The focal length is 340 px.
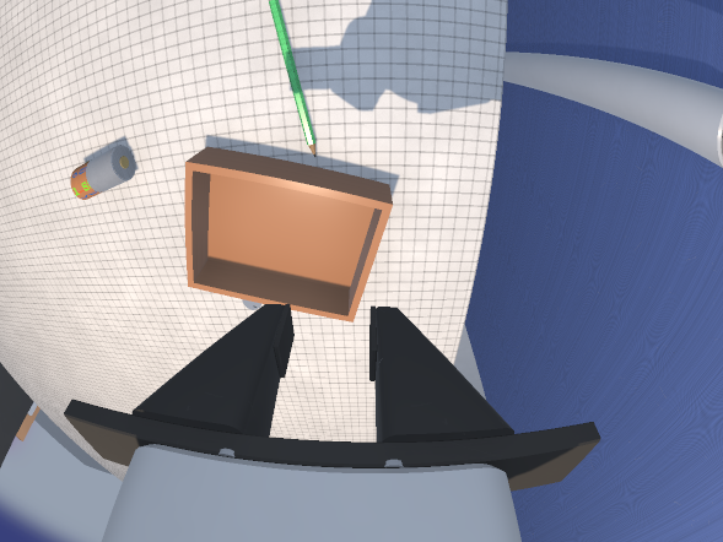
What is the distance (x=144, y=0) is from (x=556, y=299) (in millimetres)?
902

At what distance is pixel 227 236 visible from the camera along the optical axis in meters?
0.295

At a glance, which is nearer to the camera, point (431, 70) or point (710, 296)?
point (431, 70)

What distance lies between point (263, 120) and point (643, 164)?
570mm

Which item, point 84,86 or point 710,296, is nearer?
point 84,86

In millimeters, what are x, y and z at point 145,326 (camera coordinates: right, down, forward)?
(-273, 69, 371)

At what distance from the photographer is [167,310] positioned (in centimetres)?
35.4

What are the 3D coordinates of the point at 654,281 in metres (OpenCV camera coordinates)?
(0.466, 0.013, 0.407)

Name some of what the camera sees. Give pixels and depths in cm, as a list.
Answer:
- tray [281,231]: 29.3 cm
- pencil [290,66]: 21.1 cm
- battery [103,172]: 22.3 cm

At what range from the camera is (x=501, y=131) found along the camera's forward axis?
3.392 feet

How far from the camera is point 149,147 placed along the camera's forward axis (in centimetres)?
24.6

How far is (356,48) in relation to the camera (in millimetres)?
209

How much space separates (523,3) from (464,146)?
35.26 inches

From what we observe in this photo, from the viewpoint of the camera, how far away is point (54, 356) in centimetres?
43.0

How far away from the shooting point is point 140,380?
1.455ft

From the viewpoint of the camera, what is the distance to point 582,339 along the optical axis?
0.620 meters

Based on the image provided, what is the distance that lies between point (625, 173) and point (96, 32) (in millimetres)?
746

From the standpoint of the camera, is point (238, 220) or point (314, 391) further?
point (314, 391)
